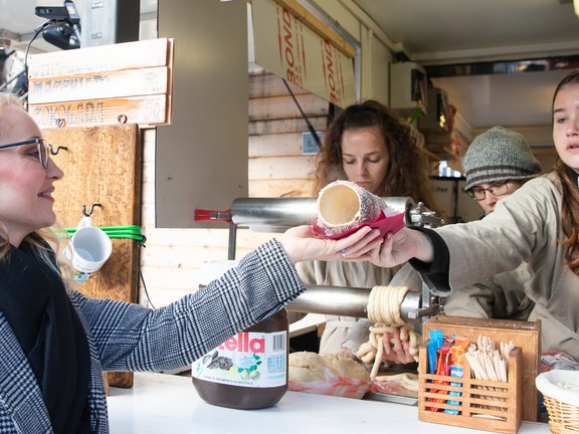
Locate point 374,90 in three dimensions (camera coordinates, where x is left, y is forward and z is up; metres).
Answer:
(-0.64, 5.21, 0.96)

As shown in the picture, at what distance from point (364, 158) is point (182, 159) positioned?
766 millimetres

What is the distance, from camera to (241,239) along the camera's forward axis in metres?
4.79

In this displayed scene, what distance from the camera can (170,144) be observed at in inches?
103

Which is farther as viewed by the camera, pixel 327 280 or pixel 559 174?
pixel 327 280

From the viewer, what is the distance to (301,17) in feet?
12.8

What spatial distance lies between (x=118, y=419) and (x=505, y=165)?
6.54 feet

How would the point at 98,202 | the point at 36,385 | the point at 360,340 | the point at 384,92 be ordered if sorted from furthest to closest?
the point at 384,92
the point at 360,340
the point at 98,202
the point at 36,385

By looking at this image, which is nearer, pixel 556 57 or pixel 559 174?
pixel 559 174

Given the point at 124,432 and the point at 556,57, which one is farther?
the point at 556,57

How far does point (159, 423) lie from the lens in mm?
1572

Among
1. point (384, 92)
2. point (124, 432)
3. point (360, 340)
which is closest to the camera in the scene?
point (124, 432)

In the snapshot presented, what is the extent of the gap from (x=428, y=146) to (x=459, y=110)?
85.0 inches

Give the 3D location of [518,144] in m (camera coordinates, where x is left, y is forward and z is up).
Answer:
(-0.96, 2.98, 0.31)

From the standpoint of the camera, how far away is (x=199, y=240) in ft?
15.1

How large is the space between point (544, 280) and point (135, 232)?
126cm

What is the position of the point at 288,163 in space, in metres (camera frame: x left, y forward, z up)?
(0.01, 5.10, 0.41)

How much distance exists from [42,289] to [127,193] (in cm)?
79

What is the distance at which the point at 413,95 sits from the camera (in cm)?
561

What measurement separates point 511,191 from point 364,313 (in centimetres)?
144

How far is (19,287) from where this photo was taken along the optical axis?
118 cm

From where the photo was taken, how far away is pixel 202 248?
459cm

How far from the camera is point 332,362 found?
2.02m
